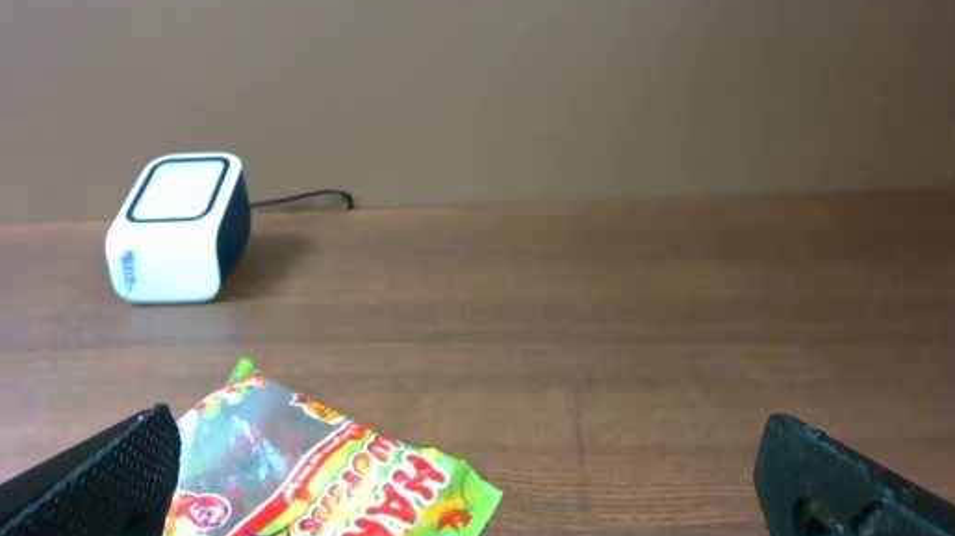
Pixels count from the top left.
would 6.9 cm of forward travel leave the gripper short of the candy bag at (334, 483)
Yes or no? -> Yes.
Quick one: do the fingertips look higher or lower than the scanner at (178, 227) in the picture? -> Lower.
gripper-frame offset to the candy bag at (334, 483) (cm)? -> 6.1 left, 15.1 down, 12.6 forward
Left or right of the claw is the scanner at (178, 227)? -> left
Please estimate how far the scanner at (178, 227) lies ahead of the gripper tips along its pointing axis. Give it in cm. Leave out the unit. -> 35.3
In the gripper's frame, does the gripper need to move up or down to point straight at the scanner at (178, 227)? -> down
